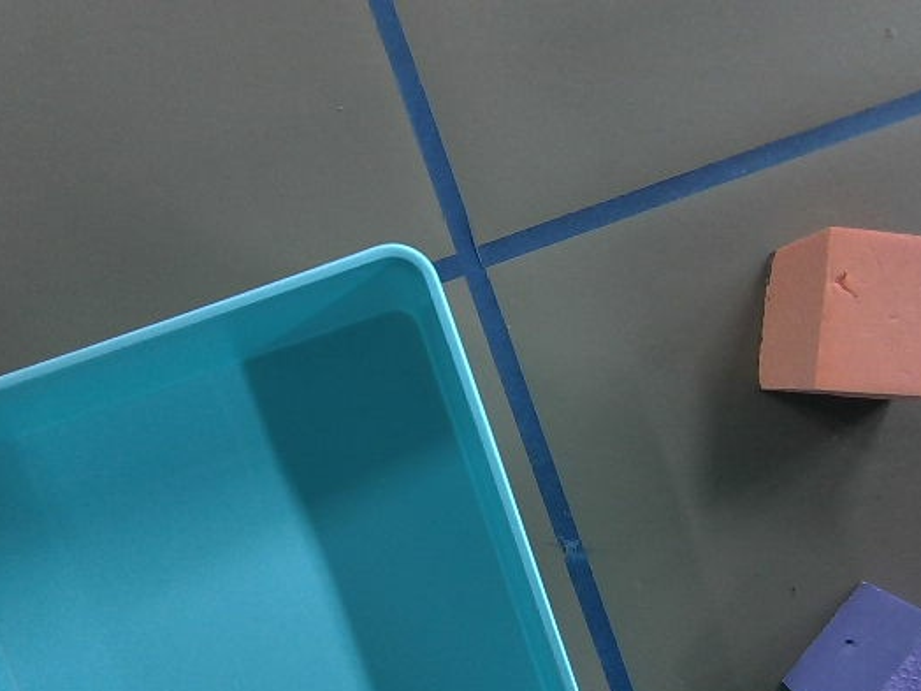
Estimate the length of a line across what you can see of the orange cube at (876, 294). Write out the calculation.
True size: about 6.0 cm
Edges: (866, 395), (883, 232)
Apparent size = sqrt((883 - 866)^2 + (395 - 232)^2) = 164 px
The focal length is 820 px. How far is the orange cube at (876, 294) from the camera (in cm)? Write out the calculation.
Depth = focal length * true size / apparent size = 820 * 6.0 / 164 = 30.0 cm
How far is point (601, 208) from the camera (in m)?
0.356
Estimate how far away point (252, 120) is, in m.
0.348
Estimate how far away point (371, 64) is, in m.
0.349
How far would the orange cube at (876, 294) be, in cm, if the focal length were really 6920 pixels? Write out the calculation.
Depth = focal length * true size / apparent size = 6920 * 6.0 / 164 = 253.2 cm
